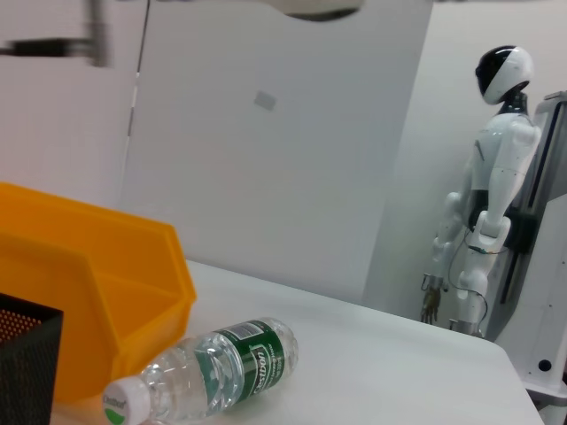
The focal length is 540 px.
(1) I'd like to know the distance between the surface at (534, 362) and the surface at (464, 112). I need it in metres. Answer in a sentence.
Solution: Measured in 3D, the distance from the surface at (534, 362) to the surface at (464, 112) is 1.059m.
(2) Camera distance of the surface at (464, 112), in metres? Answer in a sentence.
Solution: From where the picture was taken, the surface at (464, 112) is about 2.337m away.
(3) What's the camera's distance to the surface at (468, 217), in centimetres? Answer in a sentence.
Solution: From the viewpoint of this photo, the surface at (468, 217) is 199.3cm away.
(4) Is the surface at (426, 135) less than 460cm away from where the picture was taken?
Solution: yes
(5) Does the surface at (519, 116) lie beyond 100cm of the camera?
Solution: yes
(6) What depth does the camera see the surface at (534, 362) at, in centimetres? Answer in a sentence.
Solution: From the viewpoint of this photo, the surface at (534, 362) is 189.6cm away.
